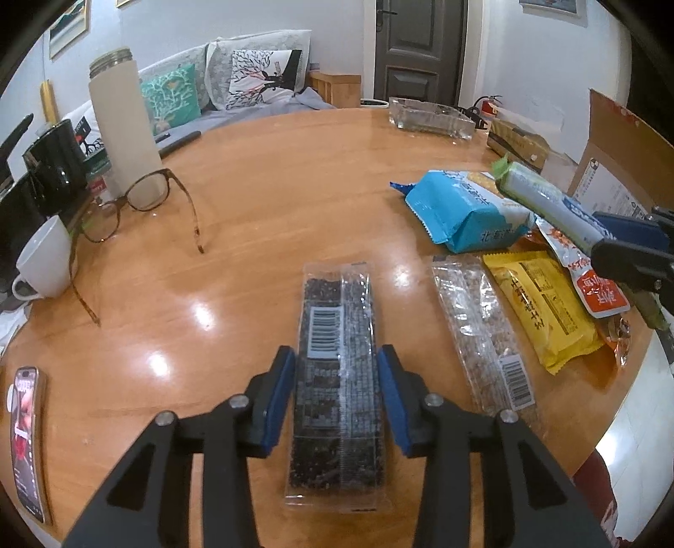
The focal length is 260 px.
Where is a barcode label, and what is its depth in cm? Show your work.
Position in the image: (326, 320)
Edge pixels: (308, 331), (342, 333)
Size in pixels = sqrt((342 - 308)^2 + (333 - 331)^2) = 34 px
Physical size: about 1.7 cm
Distance = focal length * physical size / size in pixels = 260 * 1.7 / 34 = 13.0 cm
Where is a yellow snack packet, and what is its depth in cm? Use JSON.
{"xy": [532, 288], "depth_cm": 13.7}
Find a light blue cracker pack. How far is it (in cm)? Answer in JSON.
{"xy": [459, 213], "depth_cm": 15.8}
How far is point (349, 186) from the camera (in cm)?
24.5
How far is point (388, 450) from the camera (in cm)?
10.0
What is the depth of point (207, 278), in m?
0.167
